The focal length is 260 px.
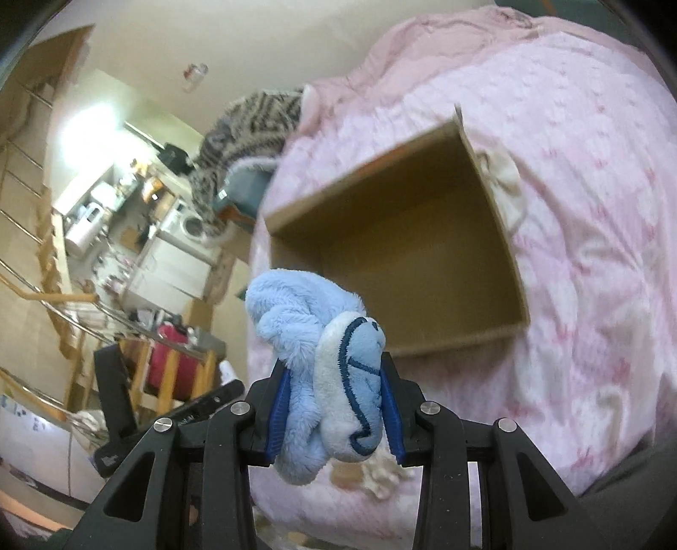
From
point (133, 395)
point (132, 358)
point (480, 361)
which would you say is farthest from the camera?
point (132, 358)

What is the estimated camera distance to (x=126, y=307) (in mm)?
2000

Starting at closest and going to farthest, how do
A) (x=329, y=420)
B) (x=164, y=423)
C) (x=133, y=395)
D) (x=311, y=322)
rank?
(x=164, y=423)
(x=329, y=420)
(x=311, y=322)
(x=133, y=395)

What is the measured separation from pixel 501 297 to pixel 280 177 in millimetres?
660

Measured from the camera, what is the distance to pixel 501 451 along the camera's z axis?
50 millimetres

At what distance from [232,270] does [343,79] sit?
75.03 inches

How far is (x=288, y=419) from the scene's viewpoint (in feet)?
0.292

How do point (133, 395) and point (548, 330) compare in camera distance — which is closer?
point (548, 330)

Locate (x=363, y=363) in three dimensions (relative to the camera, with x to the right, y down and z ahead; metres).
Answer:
(0.010, 0.034, 0.097)

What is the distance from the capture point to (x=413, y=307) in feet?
1.020

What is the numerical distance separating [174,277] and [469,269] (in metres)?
2.795

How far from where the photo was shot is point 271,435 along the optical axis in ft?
0.224

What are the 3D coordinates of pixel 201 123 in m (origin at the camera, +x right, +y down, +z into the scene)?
(-0.971, -1.112, 1.467)

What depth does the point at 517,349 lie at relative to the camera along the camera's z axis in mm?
206

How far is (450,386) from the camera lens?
0.781 feet

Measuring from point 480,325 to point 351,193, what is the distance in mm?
207

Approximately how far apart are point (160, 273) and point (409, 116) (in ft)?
8.592

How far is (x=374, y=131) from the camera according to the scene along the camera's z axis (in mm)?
701

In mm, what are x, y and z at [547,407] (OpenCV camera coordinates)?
(187, 113, 154)

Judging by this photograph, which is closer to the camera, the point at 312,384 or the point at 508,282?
the point at 312,384

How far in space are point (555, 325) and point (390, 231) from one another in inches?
9.59

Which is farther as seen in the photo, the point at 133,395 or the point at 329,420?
the point at 133,395

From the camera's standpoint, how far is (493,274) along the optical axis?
0.253 m
